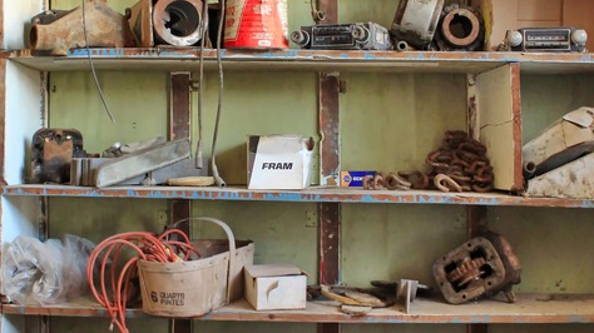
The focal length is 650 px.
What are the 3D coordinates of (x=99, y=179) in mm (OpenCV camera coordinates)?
(-750, 50, 2420)

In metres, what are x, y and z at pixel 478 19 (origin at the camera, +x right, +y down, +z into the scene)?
(0.70, -0.57, 2.63)

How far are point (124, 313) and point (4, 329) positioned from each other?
0.52m

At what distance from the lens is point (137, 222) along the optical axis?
2873mm

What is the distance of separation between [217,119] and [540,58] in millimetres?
1247

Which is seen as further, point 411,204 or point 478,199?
point 411,204

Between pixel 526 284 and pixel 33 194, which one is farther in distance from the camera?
pixel 526 284

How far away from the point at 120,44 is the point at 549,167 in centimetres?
174

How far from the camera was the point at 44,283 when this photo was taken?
2.49 metres

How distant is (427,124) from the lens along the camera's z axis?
2.94 metres

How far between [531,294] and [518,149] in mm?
738

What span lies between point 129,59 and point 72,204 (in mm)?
789

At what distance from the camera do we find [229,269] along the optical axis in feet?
8.23

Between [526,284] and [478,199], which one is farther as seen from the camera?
[526,284]

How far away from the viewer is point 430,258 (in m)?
2.94

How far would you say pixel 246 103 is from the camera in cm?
289

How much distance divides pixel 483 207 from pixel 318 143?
77 cm

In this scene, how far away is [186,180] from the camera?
8.33 feet

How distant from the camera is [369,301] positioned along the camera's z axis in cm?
257

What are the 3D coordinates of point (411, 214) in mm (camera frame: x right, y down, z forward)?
(502, 214, 2934)

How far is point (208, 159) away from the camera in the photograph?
2.85 meters
